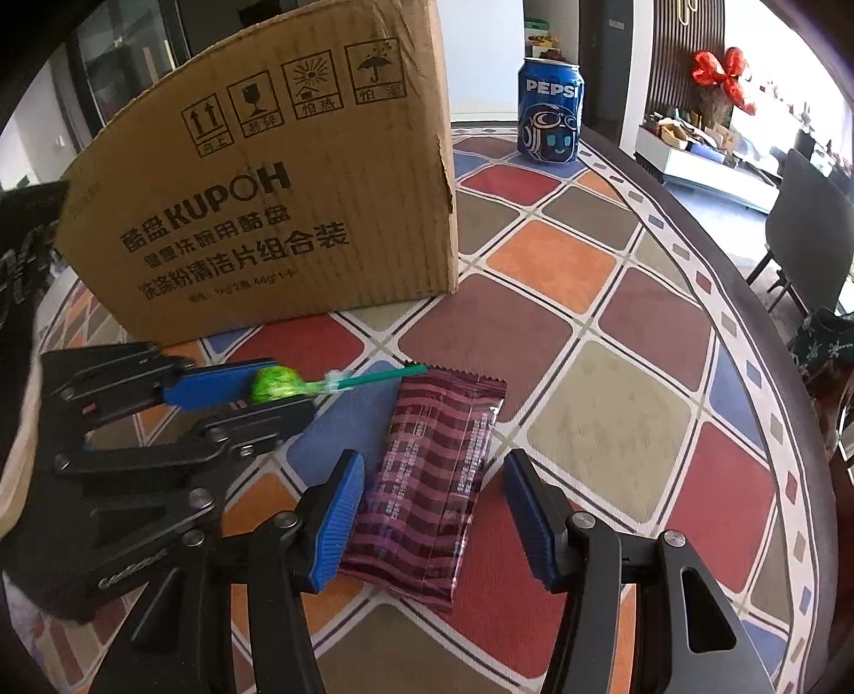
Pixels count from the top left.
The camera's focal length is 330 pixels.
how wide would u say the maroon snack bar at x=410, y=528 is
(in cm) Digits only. 3.8
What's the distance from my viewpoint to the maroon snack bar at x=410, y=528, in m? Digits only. 0.107
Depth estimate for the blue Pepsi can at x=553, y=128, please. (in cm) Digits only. 22.8
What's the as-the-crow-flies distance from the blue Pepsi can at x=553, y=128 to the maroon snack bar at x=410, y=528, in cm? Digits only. 32.3
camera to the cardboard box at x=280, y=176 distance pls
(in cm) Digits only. 10.0
